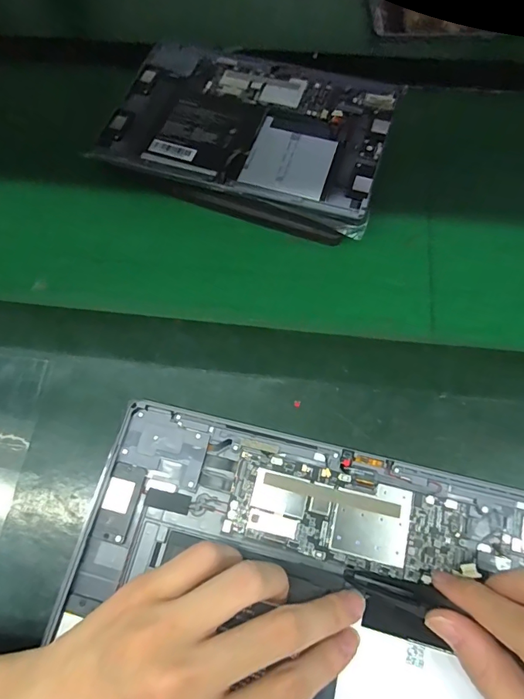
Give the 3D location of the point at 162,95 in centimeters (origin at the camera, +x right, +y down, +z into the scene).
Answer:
(-9.9, -25.3, 43.3)

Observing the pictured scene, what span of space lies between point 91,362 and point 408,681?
270 millimetres

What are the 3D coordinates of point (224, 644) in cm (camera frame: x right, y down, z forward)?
(-1.5, 11.4, 16.7)

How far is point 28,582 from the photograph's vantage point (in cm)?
27.4

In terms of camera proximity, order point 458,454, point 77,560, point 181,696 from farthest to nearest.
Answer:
1. point 458,454
2. point 77,560
3. point 181,696

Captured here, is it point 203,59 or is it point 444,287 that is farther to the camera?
point 203,59

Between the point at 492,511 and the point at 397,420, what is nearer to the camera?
the point at 492,511

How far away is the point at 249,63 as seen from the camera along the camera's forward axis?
1.464ft

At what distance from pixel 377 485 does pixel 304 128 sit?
330 millimetres

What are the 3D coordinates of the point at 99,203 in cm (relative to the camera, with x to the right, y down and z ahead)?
(-14.3, -12.8, 38.3)

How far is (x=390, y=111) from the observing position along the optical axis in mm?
408

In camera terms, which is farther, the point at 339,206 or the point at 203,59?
the point at 203,59

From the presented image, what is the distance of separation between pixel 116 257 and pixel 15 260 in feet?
0.29

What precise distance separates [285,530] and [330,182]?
0.937ft

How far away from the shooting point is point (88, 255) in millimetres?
371

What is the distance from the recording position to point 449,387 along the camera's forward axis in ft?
1.02

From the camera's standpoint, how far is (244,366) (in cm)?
31.8

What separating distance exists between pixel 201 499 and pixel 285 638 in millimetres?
83

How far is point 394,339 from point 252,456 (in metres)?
0.15

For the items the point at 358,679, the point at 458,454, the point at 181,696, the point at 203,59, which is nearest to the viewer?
the point at 181,696

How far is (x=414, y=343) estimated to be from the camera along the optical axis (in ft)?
1.08

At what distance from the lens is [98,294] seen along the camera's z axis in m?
0.36

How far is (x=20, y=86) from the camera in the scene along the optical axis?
54.1cm
